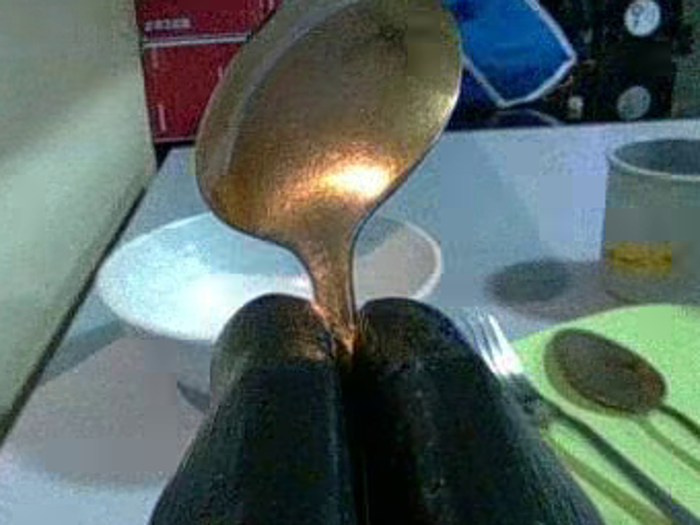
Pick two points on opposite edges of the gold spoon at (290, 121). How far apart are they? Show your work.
Real span ≈ 3.3 cm
Endpoints: (214, 88), (410, 173)
Span in pixels = sqrt((410 - 214)^2 + (173 - 88)^2) = 214 px
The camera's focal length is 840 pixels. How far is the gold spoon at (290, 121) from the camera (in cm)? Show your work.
Distance = focal length * real span / span in pixels = 840 * 3.3 / 214 = 13.0 cm
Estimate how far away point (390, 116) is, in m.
0.121
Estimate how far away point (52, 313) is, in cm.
53.4
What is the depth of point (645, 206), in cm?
43.4
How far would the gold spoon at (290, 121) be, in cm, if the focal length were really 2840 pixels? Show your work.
Distance = focal length * real span / span in pixels = 2840 * 3.3 / 214 = 43.8 cm
